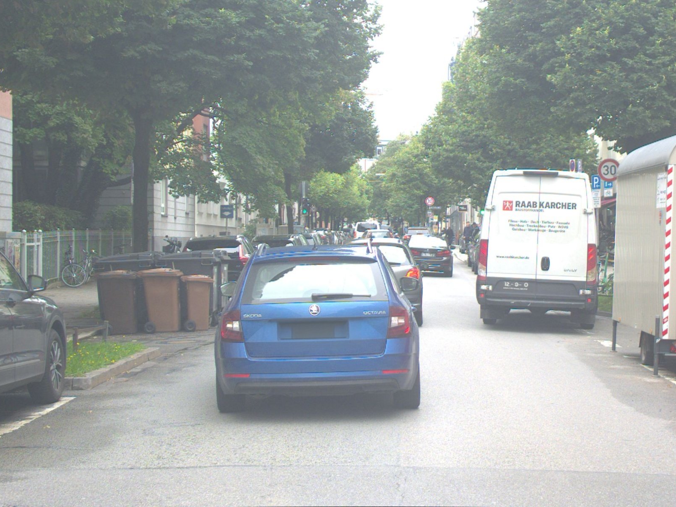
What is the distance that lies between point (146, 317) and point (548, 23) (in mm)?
12995

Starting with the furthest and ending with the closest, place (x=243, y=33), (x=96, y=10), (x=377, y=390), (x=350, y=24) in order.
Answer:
(x=350, y=24) → (x=243, y=33) → (x=96, y=10) → (x=377, y=390)

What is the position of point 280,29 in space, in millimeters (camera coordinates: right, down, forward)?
(-1010, -3918, 25474)

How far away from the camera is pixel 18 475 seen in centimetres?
958

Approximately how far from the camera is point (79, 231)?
41.9m

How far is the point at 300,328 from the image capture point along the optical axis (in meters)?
11.4

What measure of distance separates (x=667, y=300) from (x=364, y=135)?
51.1m

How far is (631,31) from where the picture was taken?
29.0 meters

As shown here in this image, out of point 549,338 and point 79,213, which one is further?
point 79,213

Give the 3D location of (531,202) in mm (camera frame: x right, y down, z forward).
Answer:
(3178, -838, 23742)

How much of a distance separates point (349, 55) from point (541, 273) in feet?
24.6

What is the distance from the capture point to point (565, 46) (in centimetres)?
2911

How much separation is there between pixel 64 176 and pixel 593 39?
79.1 feet

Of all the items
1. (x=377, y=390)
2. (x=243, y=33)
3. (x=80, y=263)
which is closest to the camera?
(x=377, y=390)

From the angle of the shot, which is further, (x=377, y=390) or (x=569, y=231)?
(x=569, y=231)

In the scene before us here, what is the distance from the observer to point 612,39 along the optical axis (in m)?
28.0

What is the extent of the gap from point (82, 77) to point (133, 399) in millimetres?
13212

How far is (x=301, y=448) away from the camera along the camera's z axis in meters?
10.5

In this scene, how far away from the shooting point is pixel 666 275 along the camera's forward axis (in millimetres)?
16871

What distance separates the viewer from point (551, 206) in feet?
77.4

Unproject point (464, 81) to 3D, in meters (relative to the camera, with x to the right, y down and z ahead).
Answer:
(5.99, -8.06, 68.35)

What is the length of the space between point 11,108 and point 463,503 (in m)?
27.7

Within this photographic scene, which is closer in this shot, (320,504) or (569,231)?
(320,504)
